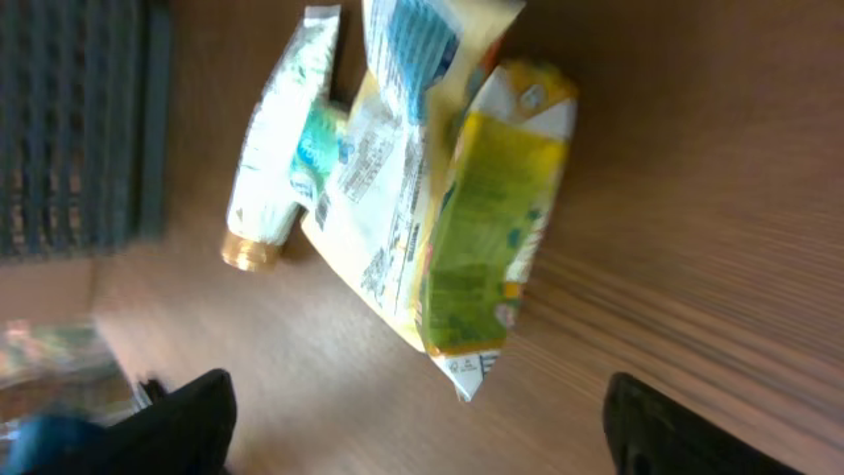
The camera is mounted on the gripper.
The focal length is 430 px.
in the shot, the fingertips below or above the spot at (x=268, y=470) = above
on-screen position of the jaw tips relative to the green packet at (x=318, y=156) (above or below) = below
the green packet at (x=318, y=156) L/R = left
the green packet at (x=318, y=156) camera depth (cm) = 31.9
